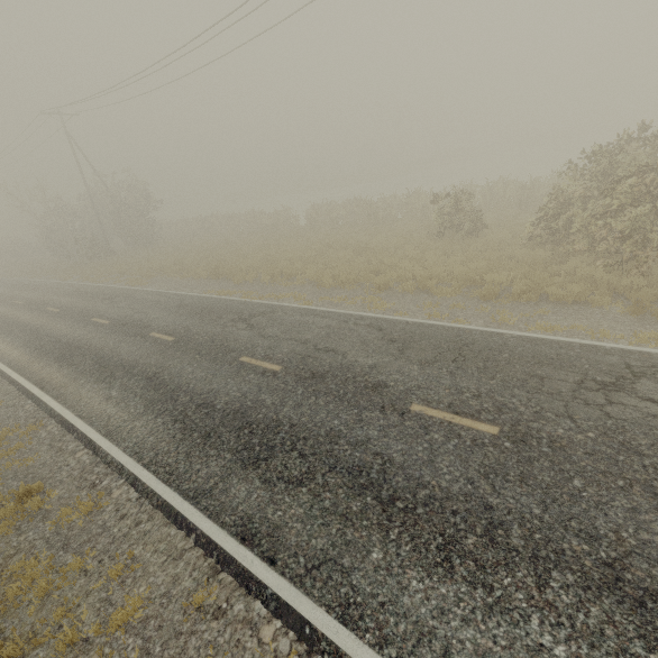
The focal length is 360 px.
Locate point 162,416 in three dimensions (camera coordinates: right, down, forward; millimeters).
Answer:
(-3766, 1968, 7948)

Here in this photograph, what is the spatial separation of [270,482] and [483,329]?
6337 millimetres

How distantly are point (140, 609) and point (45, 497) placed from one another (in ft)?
11.6

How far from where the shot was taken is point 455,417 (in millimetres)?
6236

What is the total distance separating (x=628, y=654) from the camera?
10.5 ft

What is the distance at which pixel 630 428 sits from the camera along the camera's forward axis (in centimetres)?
541

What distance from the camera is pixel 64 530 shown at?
5.80 m

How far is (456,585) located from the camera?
3937 millimetres

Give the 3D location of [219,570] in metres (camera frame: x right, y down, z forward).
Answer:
(-1.48, 3.27, 4.72)

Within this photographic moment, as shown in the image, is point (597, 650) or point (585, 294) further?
point (585, 294)

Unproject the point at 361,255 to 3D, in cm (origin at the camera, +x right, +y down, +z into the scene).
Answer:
(157, -366, 1815)

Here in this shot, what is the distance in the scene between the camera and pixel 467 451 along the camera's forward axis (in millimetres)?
5520

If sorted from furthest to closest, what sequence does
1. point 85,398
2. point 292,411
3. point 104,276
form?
1. point 104,276
2. point 85,398
3. point 292,411

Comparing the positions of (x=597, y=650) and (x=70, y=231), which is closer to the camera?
(x=597, y=650)

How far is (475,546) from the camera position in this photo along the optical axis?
4.26 meters

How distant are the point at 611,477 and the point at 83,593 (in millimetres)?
7292

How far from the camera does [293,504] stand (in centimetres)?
525

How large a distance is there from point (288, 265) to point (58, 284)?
1910 centimetres

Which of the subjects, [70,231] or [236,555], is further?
[70,231]

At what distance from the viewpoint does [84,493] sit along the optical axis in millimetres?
6494

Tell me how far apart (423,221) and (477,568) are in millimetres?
19659

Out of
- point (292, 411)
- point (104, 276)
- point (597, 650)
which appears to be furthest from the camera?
point (104, 276)
